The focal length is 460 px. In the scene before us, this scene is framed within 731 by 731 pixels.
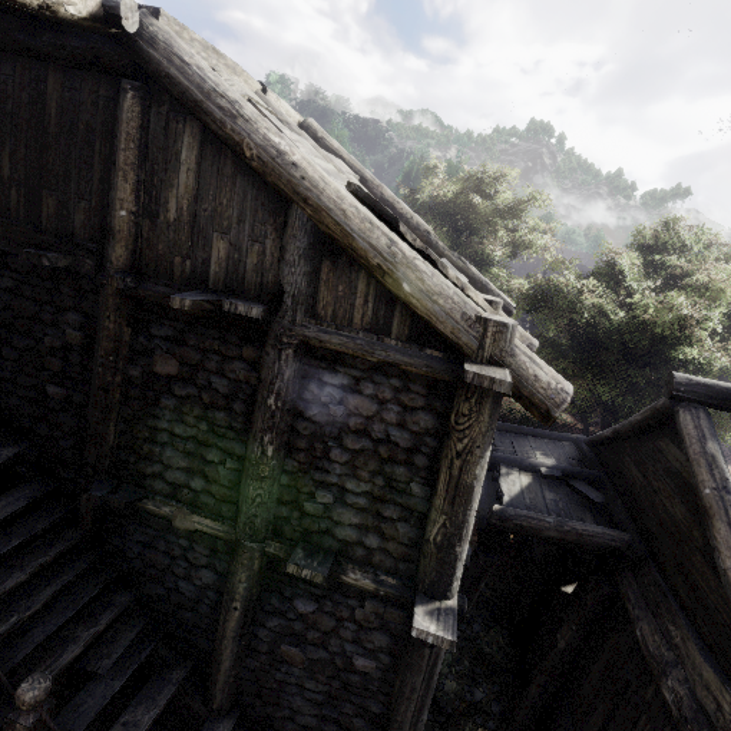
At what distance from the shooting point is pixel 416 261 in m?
5.10

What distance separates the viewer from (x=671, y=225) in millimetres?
16607

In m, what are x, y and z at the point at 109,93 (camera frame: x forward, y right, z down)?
(5.43, -3.12, -3.33)

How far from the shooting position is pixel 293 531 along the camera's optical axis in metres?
6.10

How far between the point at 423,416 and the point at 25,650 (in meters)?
5.20

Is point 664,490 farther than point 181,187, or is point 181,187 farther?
point 664,490

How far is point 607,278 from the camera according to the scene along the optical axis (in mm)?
14310

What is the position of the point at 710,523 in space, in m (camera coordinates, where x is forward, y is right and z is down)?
(5.78, 4.29, 1.95)

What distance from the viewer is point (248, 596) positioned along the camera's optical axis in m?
6.28

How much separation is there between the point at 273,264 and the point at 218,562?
160 inches

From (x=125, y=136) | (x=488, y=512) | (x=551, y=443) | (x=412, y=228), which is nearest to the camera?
(x=125, y=136)

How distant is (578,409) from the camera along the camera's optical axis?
13.9 m

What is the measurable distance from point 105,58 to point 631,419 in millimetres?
9998

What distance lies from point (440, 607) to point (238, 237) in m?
5.01

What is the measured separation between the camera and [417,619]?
17.5ft

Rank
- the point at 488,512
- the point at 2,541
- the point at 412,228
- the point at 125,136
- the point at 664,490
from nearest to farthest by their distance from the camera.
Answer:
the point at 125,136 → the point at 2,541 → the point at 664,490 → the point at 488,512 → the point at 412,228

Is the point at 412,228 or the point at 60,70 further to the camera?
the point at 412,228

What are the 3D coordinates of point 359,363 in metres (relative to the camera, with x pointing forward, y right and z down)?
(5.53, -0.07, -0.04)

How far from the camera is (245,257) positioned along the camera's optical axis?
5562 millimetres

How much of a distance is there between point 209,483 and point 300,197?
153 inches

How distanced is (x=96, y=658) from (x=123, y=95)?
7.00 m

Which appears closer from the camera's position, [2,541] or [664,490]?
[2,541]

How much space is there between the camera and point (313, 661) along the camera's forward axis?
21.1ft
